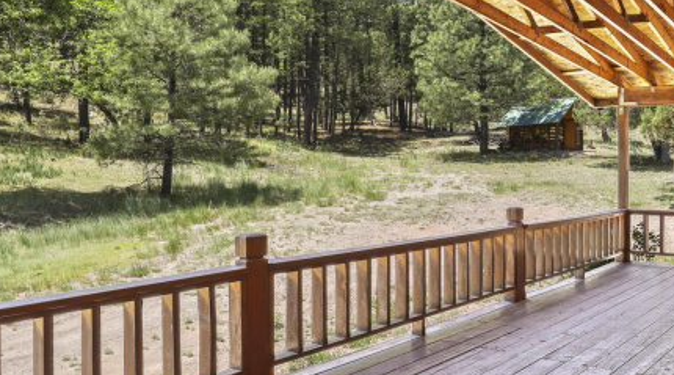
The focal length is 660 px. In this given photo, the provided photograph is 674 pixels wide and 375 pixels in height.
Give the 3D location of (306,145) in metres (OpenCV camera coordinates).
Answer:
(-1.17, -1.77, 27.52)

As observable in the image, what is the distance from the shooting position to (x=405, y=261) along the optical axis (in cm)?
472

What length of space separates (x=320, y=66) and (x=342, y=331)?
30.0m

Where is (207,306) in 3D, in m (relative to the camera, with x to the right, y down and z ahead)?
(-0.66, 0.62, 3.51)

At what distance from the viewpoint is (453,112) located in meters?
26.8

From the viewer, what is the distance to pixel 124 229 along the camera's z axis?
1391 centimetres

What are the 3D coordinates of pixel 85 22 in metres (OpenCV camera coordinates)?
(-8.32, -5.53, 22.93)

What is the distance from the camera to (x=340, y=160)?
24.0 meters

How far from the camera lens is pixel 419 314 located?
4.87 meters

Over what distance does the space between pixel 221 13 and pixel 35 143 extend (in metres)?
8.14

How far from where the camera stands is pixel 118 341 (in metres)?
8.30

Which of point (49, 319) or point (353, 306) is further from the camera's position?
point (353, 306)

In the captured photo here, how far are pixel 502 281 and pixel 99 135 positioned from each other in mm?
13355

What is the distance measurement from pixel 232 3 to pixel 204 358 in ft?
50.8

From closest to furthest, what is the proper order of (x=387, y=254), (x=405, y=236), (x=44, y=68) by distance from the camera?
(x=387, y=254)
(x=405, y=236)
(x=44, y=68)

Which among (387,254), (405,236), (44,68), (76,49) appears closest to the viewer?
(387,254)

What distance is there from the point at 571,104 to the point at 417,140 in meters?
7.51

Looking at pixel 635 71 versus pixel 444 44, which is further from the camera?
pixel 444 44

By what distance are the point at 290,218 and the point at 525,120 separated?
17234 mm

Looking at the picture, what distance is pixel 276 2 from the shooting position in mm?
29478

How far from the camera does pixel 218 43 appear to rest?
1720cm

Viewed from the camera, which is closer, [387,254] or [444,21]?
[387,254]

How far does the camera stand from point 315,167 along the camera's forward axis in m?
22.3
